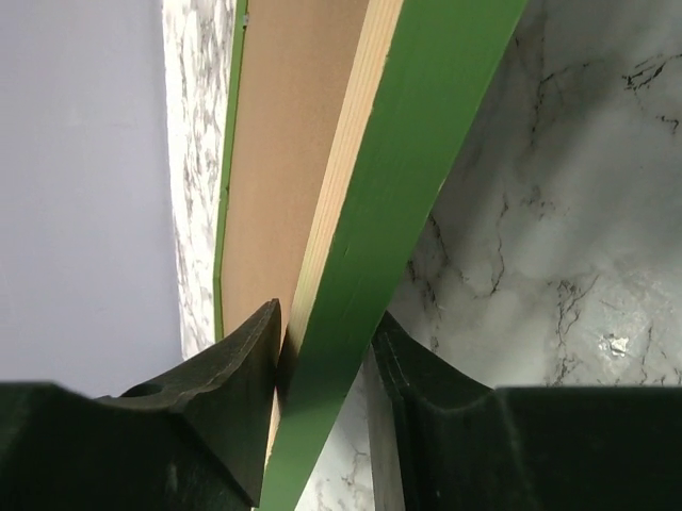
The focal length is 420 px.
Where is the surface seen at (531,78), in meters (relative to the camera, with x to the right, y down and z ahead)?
(0.083, -0.080, 0.182)

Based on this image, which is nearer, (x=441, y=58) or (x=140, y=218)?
(x=441, y=58)

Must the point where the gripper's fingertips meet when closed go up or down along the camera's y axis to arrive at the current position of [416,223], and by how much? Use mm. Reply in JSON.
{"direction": "up", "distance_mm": 27}

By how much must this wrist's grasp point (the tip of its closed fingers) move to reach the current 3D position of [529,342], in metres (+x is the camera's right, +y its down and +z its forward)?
(0.100, 0.022, 0.060)

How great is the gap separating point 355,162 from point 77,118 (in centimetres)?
62.1

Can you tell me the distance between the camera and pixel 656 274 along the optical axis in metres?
0.160

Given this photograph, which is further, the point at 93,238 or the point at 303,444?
the point at 93,238

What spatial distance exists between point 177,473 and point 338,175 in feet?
0.202

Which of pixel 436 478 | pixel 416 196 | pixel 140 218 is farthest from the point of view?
pixel 140 218

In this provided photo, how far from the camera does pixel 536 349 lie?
207 mm

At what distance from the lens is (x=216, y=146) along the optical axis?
477mm

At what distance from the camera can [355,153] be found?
0.083 m

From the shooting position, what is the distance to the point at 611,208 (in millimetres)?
168

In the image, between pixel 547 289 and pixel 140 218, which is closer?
pixel 547 289

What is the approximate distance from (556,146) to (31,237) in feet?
2.219

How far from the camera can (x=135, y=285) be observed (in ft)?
2.360

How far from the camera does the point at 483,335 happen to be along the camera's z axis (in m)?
0.232

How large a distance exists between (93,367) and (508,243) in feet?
2.555

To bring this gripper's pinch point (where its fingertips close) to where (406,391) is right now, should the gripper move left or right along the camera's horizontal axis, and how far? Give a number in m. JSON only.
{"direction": "right", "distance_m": 0.018}

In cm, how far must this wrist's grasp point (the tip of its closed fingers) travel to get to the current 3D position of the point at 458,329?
12.3

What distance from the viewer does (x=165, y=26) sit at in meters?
0.538

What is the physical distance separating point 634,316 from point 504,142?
95 mm

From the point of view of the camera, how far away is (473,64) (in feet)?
0.254

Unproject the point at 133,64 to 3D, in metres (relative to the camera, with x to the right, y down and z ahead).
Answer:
(-0.289, -0.270, 0.567)

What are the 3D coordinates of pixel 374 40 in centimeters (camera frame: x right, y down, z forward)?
(0.6, -4.0, 7.5)

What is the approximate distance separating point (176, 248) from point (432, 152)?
0.693 meters

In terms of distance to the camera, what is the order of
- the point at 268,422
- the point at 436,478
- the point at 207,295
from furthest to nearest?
the point at 207,295
the point at 268,422
the point at 436,478
